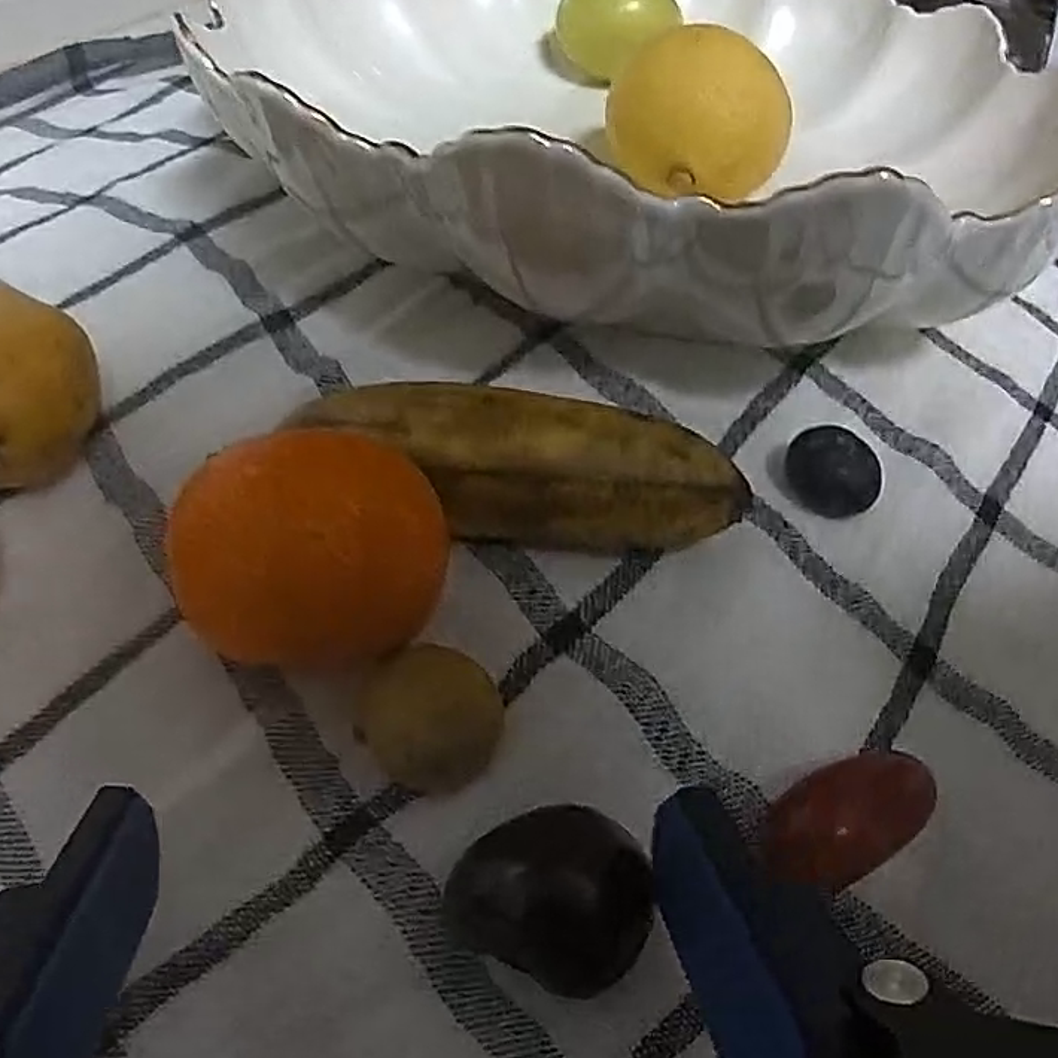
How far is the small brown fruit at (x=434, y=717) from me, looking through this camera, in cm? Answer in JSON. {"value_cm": 13.6}
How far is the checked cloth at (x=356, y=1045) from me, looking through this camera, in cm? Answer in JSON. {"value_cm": 11.9}
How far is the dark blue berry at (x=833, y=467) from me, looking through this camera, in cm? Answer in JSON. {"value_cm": 17.6}
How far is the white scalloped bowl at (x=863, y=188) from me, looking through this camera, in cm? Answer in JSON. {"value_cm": 13.2}
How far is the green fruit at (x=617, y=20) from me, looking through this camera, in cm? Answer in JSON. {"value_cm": 29.1}
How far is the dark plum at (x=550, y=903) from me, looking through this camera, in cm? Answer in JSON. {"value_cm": 11.5}
